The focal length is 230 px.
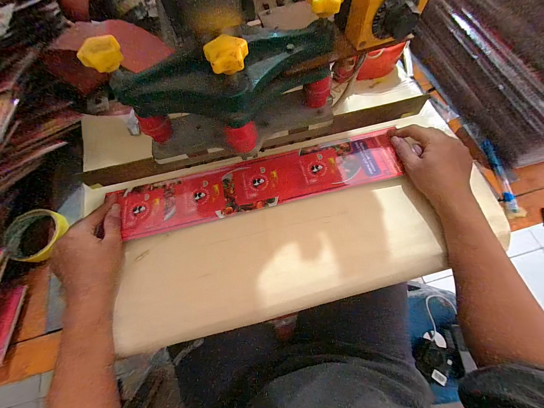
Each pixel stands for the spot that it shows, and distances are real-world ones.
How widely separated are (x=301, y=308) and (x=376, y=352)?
0.240 m

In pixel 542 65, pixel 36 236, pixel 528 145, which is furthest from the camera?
pixel 36 236

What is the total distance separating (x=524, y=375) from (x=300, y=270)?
27.8 cm

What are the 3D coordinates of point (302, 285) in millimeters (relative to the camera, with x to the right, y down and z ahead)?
(46, 123, 348)

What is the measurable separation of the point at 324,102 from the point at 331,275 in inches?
9.86

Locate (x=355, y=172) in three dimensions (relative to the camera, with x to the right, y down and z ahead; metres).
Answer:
(0.145, -0.055, 0.400)

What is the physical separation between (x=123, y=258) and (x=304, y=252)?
0.946ft

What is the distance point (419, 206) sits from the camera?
0.372 m

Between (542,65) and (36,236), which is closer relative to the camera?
(542,65)

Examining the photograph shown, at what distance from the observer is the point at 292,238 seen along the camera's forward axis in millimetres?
361

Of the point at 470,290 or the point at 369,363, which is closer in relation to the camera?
the point at 470,290

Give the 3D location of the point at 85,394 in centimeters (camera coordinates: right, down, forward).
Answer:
(-24.6, 25.2, 30.4)

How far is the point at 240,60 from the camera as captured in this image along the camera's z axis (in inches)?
7.72

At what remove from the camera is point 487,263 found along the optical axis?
321mm

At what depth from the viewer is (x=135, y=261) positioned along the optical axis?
36.9cm

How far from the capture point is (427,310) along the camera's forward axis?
61.7 centimetres

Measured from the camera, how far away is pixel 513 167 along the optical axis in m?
0.390

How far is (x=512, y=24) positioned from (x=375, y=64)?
20.0 centimetres

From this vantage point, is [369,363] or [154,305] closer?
[154,305]

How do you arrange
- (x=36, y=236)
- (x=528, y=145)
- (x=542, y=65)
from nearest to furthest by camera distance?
(x=542, y=65) < (x=528, y=145) < (x=36, y=236)

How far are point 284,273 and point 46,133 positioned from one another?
0.471 meters

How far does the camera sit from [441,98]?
46.1 cm

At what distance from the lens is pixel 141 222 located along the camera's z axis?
0.390 metres
